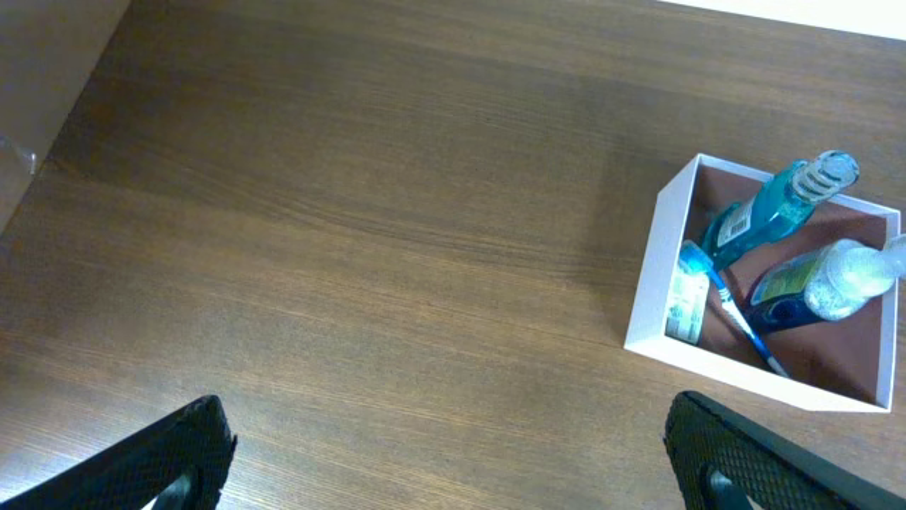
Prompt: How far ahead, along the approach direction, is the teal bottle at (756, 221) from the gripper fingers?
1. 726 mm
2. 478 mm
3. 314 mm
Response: 3. 314 mm

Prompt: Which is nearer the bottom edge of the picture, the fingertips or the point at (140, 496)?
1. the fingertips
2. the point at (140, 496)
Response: 2. the point at (140, 496)

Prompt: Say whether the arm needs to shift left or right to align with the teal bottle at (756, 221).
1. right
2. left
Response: 1. right

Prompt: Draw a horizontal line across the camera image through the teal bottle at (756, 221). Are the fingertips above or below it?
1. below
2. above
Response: 1. below

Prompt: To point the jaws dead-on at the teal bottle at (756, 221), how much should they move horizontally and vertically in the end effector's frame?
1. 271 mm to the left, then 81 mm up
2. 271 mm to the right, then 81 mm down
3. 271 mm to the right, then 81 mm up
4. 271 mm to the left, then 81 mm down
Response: 2. 271 mm to the right, then 81 mm down

